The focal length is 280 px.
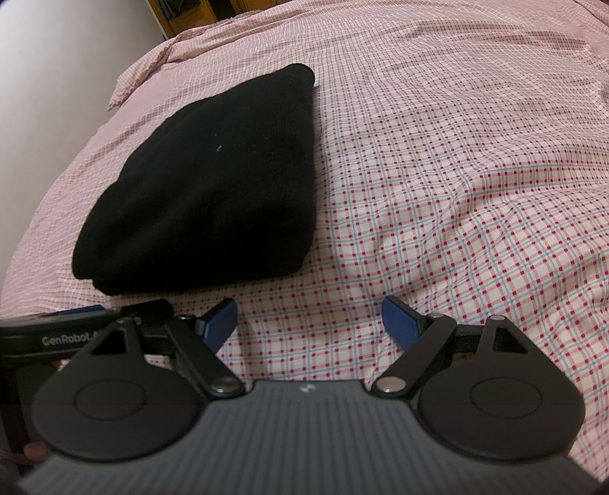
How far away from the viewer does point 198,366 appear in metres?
0.062

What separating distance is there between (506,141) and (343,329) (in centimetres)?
17.3

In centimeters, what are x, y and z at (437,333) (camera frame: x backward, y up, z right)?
(-7.7, -2.9, 3.9)

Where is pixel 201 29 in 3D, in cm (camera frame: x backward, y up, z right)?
(-94.0, 92.3, -48.3)

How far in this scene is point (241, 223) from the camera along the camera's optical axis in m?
0.125

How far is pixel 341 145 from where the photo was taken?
0.680 ft

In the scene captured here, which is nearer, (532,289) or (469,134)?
(532,289)

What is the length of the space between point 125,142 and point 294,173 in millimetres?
498

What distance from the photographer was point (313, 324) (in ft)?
0.447

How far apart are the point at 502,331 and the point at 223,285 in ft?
0.472

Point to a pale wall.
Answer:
(57,57)

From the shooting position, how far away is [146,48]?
2243 millimetres

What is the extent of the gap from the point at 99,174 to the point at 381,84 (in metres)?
0.490

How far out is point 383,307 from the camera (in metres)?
0.122

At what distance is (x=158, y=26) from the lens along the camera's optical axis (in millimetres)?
2402

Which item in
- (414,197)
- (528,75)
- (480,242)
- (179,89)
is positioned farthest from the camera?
(179,89)

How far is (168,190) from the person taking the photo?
145 millimetres

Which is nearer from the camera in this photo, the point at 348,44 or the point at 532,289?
the point at 532,289
